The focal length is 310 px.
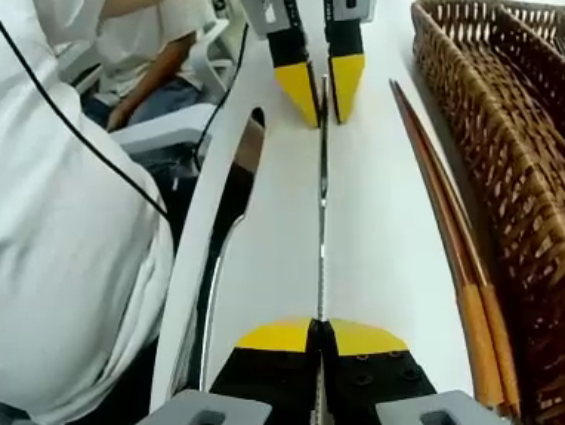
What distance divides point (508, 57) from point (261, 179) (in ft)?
0.751

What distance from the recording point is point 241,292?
0.480ft

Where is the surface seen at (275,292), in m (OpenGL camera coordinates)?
(-0.003, -0.037, -0.142)

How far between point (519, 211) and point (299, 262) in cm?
10.1

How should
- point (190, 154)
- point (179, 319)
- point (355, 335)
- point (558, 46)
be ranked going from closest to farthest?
point (355, 335) < point (179, 319) < point (558, 46) < point (190, 154)

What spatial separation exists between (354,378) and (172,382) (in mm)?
92

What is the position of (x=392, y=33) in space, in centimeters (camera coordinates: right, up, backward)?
(11.1, 18.5, -27.2)

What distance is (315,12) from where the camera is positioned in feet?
1.123

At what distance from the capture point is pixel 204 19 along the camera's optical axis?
0.790m

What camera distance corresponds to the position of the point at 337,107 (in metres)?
0.189

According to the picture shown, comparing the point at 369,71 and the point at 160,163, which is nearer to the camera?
the point at 369,71

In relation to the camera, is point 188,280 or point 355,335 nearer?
point 355,335

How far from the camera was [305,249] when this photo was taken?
0.153 m

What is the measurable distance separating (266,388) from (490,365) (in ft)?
0.283

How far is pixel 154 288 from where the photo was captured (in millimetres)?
274

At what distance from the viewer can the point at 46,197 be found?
0.648 ft

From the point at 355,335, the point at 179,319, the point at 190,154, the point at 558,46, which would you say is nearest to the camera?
the point at 355,335

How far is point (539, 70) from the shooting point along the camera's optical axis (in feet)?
0.496

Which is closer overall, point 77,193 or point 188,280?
point 188,280

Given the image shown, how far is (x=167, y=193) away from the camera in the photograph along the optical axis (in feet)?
1.266

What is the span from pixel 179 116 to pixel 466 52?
38.9cm

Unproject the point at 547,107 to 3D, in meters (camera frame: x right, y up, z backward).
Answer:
(0.182, 0.070, -0.150)

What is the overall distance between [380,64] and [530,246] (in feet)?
0.675
